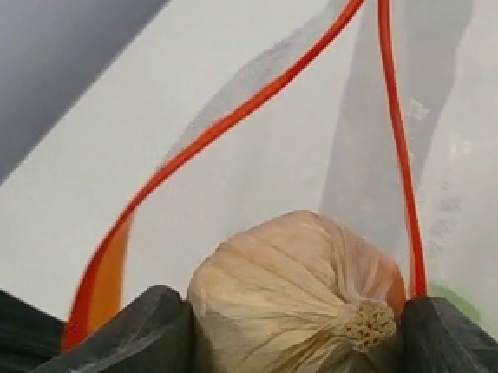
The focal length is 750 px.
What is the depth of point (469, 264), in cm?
40.9
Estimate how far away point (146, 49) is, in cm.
58.6
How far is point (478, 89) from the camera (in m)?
0.45
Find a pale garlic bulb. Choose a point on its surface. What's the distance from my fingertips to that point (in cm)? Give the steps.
Where the fingertips would meet: at (297, 311), depth ≈ 14.9 cm
Pale garlic bulb: at (275, 361), depth ≈ 12.6 cm
Forward = object depth − fingertip depth = 12.6 − 14.9 = -2.3 cm
Right of the fingertips ≈ -0.3 cm
Down from the fingertips ≈ 0.6 cm
Total distance = √(forward² + right² + down²) = √((-2.3)² + (-0.3)² + 0.6²) = 2.4 cm
